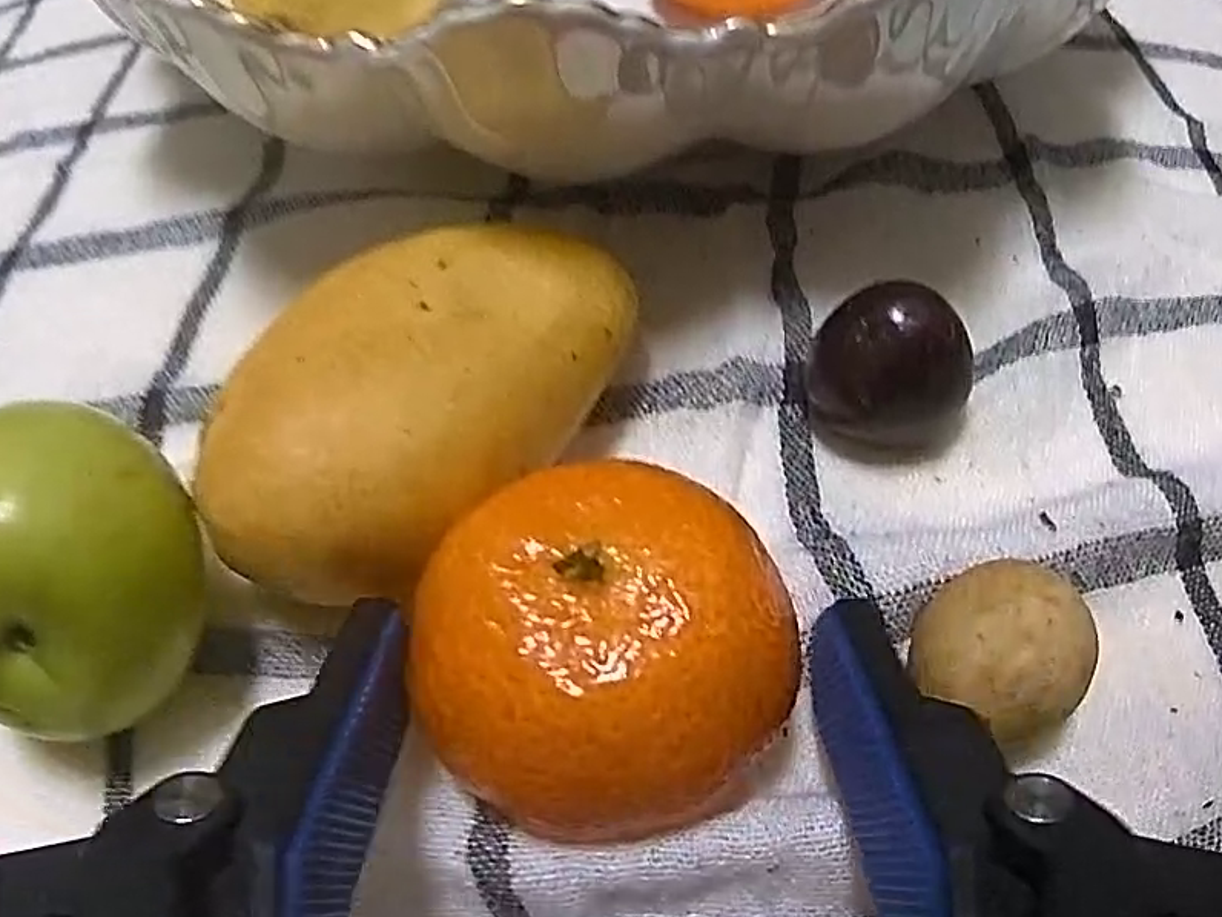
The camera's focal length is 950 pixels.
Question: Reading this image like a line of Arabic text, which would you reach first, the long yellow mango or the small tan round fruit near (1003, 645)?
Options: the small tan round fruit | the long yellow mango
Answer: the small tan round fruit

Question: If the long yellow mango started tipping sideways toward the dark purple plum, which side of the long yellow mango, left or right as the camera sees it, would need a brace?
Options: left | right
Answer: right

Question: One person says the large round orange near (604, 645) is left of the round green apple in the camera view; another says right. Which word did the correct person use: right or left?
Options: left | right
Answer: right

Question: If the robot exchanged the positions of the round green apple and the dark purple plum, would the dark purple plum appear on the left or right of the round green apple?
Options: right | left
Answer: left

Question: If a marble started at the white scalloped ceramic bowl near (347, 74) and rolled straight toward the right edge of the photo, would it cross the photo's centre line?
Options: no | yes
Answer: yes

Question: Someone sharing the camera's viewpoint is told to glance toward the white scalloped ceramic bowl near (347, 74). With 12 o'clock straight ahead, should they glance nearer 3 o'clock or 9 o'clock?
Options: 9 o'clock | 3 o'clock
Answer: 9 o'clock

